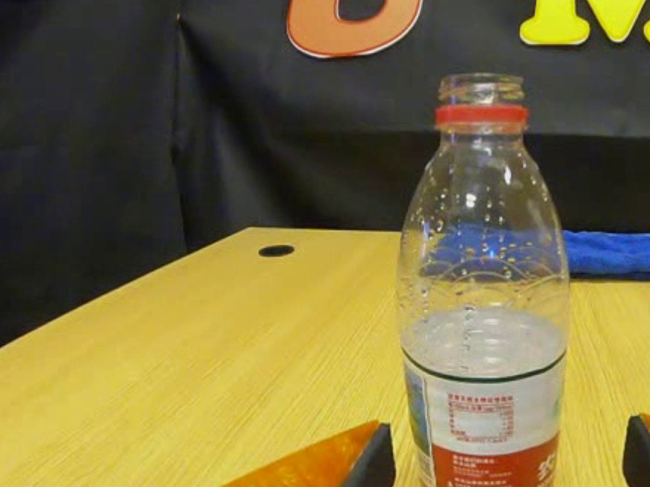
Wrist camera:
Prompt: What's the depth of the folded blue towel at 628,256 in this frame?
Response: 44 centimetres.

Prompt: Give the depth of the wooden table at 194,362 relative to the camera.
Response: 37 centimetres.

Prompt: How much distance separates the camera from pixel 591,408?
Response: 24 centimetres.

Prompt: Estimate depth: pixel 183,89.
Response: 86 centimetres.

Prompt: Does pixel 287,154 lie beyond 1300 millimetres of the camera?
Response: No.

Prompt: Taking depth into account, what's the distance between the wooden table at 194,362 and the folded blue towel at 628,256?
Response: 46 centimetres.

